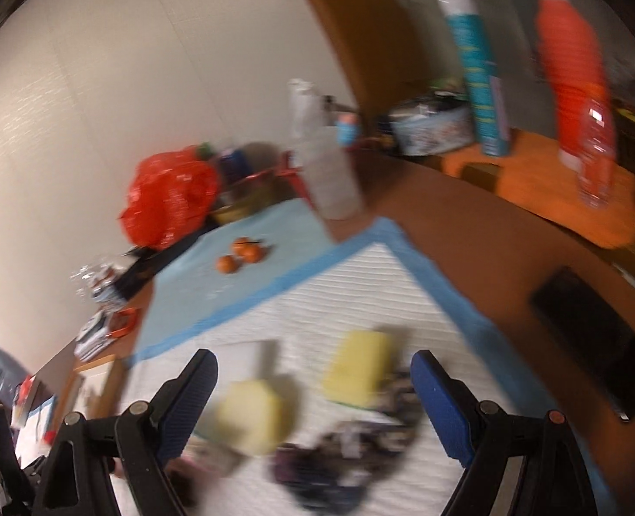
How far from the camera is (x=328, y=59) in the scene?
655 mm

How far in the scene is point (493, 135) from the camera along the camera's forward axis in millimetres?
374

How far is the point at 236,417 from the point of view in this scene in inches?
7.55

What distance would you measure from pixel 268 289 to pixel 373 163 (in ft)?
1.336

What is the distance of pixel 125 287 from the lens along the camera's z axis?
0.549 metres

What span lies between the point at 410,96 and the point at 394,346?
29.34 inches

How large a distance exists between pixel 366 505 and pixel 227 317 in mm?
291

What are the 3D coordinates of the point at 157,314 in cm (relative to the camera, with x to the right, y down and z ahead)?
(-30.8, 10.4, 44.3)

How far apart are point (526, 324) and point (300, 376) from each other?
0.695 ft

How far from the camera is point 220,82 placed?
24.32 inches

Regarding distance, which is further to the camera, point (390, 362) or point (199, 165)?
point (199, 165)

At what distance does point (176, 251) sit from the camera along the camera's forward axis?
552mm

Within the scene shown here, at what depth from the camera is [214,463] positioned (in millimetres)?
162

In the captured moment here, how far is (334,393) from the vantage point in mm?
181

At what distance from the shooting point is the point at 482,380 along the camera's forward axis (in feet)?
0.528

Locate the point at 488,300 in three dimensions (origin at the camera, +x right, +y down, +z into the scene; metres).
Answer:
(0.160, 0.037, 0.212)

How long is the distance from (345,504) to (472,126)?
662 mm

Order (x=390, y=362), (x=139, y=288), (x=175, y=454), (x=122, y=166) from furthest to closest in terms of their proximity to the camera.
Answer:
(x=122, y=166)
(x=139, y=288)
(x=390, y=362)
(x=175, y=454)

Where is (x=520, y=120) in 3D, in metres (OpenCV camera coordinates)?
(0.543, -0.383, 0.496)

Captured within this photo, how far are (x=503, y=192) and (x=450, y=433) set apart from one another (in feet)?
1.284

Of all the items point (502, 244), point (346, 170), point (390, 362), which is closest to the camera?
point (390, 362)

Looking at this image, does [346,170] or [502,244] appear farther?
[346,170]

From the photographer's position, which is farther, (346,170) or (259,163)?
(259,163)
